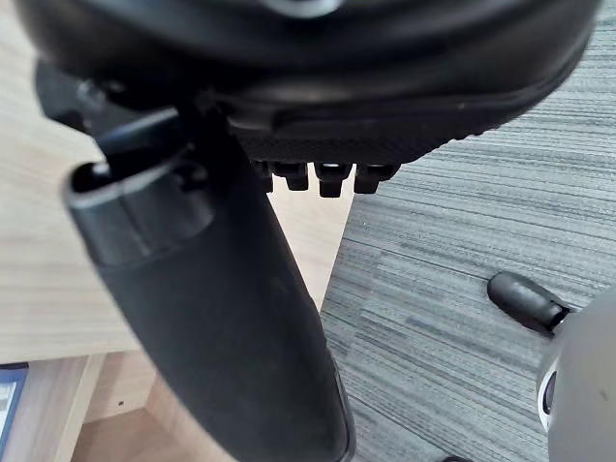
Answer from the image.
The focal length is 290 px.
Input: Guess how far point (92,367) is from the lens.
[A] 32.2 cm
[B] 16.2 cm
[C] 22.8 cm
[D] 11.5 cm
Output: [A]
Input: Measure point (363,383) to point (463,284), straight line.
[A] 44.2 cm
[B] 28.9 cm
[C] 19.0 cm
[D] 12.4 cm
Output: [B]
Input: how far between point (534,324) and point (92,367)
[A] 7.4 cm
[B] 15.1 cm
[C] 31.0 cm
[D] 63.5 cm
Output: [D]
Input: point (36,370) further from lens than point (463,284)
[A] Yes
[B] No
Output: [B]
Input: Distance of point (308,92) relative to point (47,425)?
[A] 66.8 cm
[B] 47.5 cm
[C] 33.8 cm
Output: [B]
Input: Find how much deeper point (363,383) is than point (534,324) in this image.
[A] 24.6 cm
[B] 7.0 cm
[C] 13.1 cm
[D] 3.7 cm
Output: [C]
Input: Which is at a greater distance from the camera, point (308,92) or point (47,425)?
[A] point (47,425)
[B] point (308,92)
Output: [A]
